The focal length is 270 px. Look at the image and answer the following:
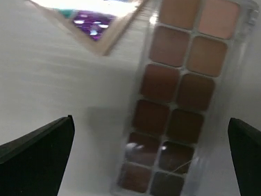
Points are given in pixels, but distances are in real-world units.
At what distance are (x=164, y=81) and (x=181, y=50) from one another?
0.020 metres

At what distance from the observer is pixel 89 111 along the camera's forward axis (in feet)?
0.556

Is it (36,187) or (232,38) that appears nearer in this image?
(36,187)

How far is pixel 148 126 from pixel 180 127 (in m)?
0.019

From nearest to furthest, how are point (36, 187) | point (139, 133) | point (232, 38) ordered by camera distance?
point (36, 187), point (232, 38), point (139, 133)

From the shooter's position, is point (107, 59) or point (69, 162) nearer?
point (107, 59)

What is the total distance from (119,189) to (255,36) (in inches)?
4.98

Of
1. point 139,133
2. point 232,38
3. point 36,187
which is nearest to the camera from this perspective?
point 36,187

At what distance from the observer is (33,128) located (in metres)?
0.179

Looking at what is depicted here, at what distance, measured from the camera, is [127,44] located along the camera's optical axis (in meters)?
0.155

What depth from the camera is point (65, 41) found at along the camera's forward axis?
16.0 cm

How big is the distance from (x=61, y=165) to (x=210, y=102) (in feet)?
0.287

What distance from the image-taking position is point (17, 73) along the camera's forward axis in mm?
170

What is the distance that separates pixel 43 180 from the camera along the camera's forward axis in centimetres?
11.9

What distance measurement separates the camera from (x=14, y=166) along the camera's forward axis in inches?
3.81

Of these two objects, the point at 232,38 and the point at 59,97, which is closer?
the point at 232,38

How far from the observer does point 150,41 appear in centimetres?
15.2

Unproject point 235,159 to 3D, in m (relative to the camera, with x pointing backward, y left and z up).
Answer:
(-0.133, -0.053, -0.031)

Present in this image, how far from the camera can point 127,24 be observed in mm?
151

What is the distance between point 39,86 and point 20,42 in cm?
2.7

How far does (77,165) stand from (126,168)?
0.032 m

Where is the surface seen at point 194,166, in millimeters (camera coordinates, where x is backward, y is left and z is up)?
(-168, -40, -43)

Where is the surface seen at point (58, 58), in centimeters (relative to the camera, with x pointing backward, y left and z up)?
(-16.3, 4.1, 2.3)
